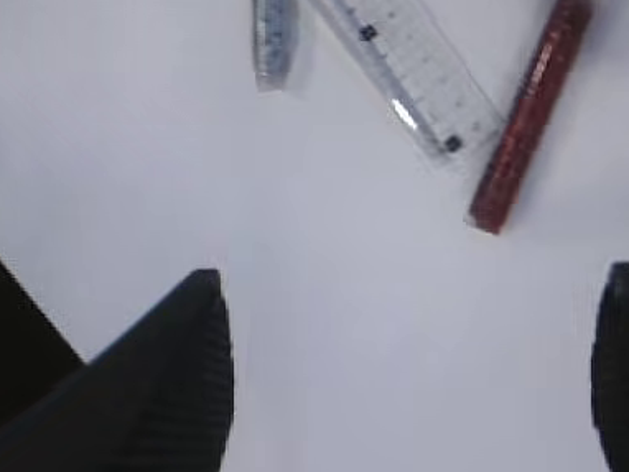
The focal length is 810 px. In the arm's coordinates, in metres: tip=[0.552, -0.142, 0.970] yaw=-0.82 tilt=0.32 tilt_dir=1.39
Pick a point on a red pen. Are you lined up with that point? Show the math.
Red pen: at (545, 78)
Going straight down, the gripper lands at: (494, 107)
Gap right in the image: about 0.018 m
Gap up in the image: about 0.012 m
Image right, in the arm's axes = (cos(yaw), sin(yaw)) = (cos(-0.82), sin(-0.82)) = (0.682, -0.731)
Image up, in the arm's axes = (-sin(yaw), cos(yaw)) = (0.731, 0.682)
Move = gap right * image right + gap up * image up = 0.018 * (0.682, -0.731) + 0.012 * (0.731, 0.682) = (0.021, -0.005) m
Target = tip + move = (0.552, -0.142) + (0.021, -0.005) = (0.573, -0.147) m
Distance to move = sqrt(0.021^2 + (-0.005)^2) = 0.022 m
Lined up (within 0.02 m)? 0.022 >= 0.02, so no
